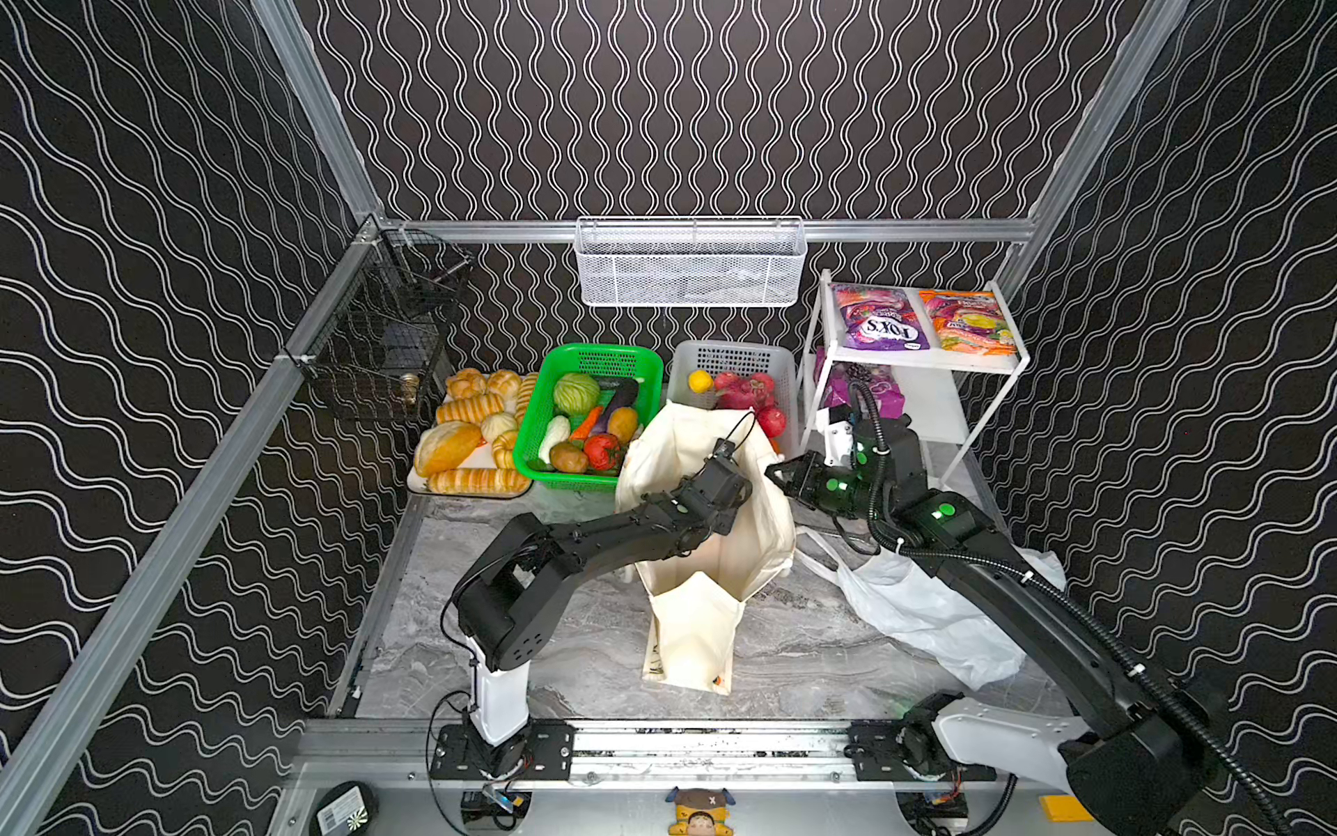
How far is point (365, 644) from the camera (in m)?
0.909
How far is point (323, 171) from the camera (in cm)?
82.2
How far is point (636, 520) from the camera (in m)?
0.618
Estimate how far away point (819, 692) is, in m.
0.818
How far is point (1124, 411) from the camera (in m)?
0.757
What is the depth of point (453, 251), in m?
1.002
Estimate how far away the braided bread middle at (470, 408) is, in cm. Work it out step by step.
Edge pixels: (437, 413), (504, 402)
Real size: about 14.1 cm
Size in pixels = sqrt((504 - 437)^2 + (413 - 402)^2) = 68 px
Focal length: about 520 px
Distance = focal length * real size / size in pixels = 520 * 14.1 / 68 = 107.8 cm
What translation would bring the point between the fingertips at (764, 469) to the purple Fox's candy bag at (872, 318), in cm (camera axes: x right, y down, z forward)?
17.5, -23.3, 4.8
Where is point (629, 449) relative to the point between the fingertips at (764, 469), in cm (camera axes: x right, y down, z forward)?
-19.8, -2.9, 0.7
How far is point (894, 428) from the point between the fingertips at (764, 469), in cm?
22.0
